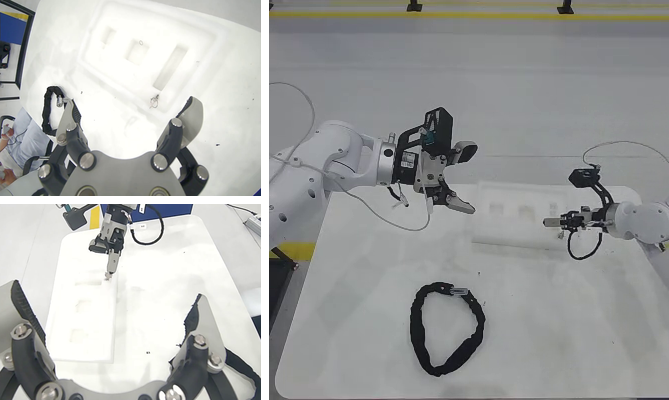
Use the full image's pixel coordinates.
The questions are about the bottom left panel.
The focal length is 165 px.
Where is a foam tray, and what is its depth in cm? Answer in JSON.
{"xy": [83, 321], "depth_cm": 47.7}
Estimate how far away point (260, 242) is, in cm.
125.6
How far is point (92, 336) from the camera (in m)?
0.448
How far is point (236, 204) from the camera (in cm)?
151.4
